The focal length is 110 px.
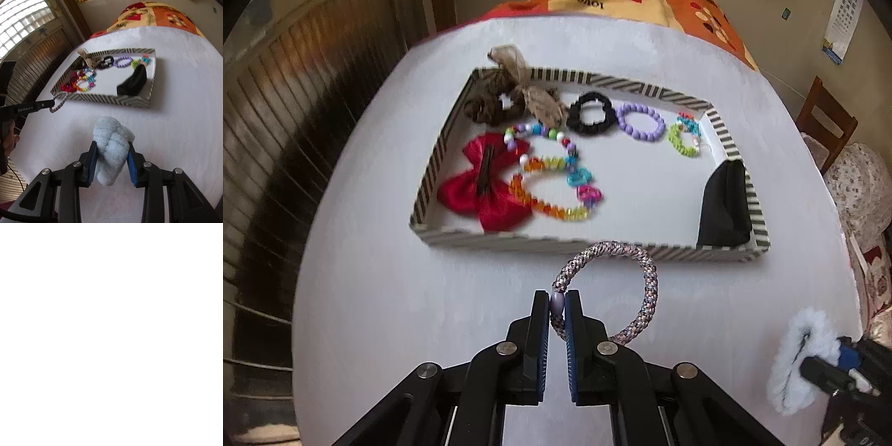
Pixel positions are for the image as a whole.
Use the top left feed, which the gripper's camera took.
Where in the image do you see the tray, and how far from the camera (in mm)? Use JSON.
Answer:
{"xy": [115, 100], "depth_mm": 239}

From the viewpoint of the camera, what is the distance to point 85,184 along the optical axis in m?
0.060

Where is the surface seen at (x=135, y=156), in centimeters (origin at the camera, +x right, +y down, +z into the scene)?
(2.2, 4.1, 8.7)

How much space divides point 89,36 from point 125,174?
988mm

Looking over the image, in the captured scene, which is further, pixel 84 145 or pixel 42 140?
pixel 42 140

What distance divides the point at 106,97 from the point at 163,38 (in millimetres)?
366

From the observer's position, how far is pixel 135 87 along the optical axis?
0.211 metres

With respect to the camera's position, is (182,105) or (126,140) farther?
(182,105)

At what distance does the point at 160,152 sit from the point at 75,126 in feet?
0.682

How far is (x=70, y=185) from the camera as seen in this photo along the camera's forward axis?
5.0 cm

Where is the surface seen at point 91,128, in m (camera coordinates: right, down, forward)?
(-0.047, 0.039, 0.242)

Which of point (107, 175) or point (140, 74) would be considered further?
point (140, 74)

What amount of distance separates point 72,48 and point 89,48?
0.328 m

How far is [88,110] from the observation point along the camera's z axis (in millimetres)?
272

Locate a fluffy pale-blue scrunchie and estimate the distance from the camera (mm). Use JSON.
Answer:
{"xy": [113, 146], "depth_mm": 107}

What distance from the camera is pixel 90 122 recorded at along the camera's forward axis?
251 mm

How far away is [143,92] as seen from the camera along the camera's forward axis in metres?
0.250

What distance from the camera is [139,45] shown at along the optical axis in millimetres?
355

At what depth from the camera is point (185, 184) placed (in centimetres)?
4.6
